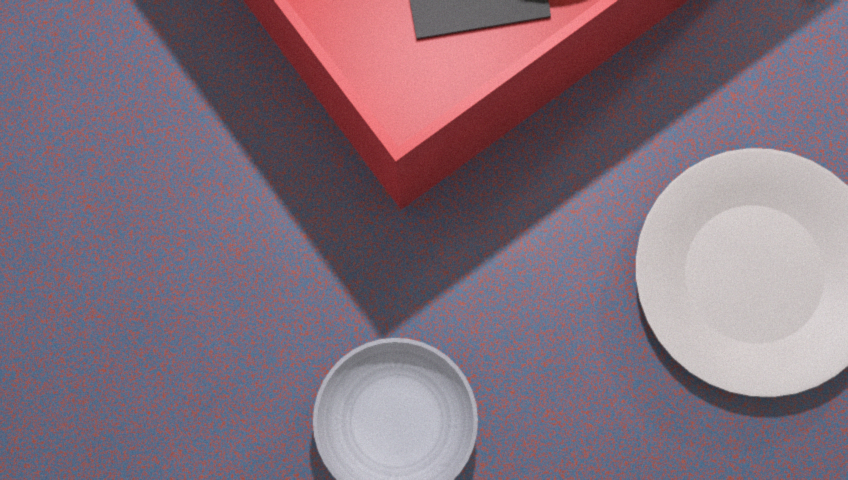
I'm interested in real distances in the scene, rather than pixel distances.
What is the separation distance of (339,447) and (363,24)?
1.052ft

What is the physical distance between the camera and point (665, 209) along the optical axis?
0.956 metres

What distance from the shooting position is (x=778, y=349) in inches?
37.48

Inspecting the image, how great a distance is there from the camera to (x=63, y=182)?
98.0 cm

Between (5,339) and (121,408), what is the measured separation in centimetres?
10.1

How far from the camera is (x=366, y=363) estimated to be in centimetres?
94.2

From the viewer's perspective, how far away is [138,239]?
0.973m

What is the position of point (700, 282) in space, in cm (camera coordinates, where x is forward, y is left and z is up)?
(96.3, -20.5, -3.1)

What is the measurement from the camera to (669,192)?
95.5 centimetres

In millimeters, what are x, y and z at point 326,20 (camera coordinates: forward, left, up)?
(996, 75, 168)

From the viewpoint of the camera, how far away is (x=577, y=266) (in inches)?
38.14

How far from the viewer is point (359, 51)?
99.2cm

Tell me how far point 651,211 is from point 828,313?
0.494 ft

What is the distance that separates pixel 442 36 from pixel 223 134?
0.600ft
